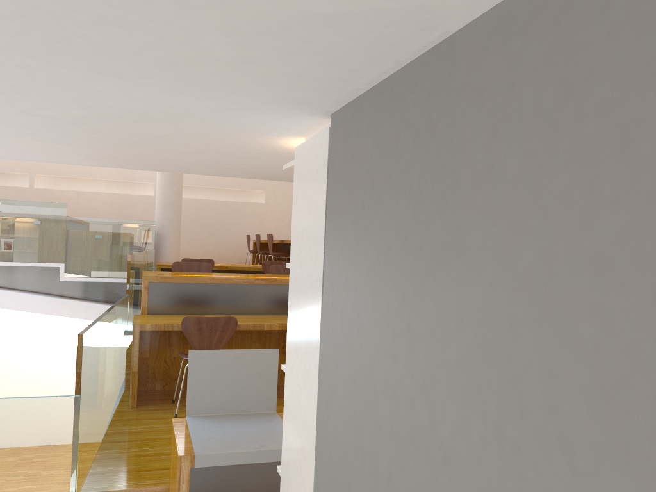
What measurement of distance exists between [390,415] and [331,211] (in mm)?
554

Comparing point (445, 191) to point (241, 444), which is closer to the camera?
point (445, 191)

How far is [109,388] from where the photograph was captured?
358 centimetres

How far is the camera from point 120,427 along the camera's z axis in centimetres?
363

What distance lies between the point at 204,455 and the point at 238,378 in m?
0.59

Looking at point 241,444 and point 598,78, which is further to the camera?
point 241,444

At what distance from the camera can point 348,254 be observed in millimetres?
1283

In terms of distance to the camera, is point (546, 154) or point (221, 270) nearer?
point (546, 154)

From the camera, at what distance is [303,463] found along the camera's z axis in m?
1.56

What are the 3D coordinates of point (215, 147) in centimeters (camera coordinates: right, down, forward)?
(-40, -35, 203)

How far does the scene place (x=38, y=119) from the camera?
65.7 inches

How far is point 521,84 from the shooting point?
711 mm

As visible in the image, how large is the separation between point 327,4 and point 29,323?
11373mm

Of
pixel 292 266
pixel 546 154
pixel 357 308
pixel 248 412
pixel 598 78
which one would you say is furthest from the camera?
pixel 248 412

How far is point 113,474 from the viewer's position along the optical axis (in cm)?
291

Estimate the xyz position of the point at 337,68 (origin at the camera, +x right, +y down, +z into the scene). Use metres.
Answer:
(0.02, -0.34, 1.08)

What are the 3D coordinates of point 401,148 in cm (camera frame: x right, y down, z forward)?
(13, -18, 104)

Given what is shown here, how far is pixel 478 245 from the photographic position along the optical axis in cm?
79

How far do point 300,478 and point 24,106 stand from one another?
1.25m

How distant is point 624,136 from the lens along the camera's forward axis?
55 cm

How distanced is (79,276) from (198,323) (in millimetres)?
4046

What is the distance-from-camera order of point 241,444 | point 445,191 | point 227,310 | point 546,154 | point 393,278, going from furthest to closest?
point 227,310, point 241,444, point 393,278, point 445,191, point 546,154

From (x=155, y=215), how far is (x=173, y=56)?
8779 mm
